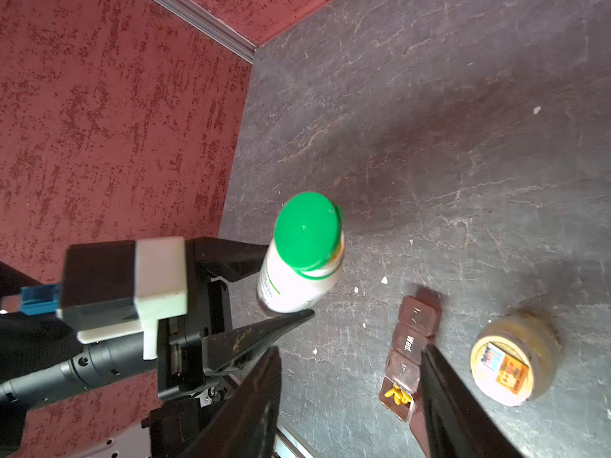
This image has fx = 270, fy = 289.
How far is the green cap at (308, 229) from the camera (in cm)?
13.7
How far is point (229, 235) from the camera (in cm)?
65.5
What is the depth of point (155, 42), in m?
0.635
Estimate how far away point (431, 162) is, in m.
0.340
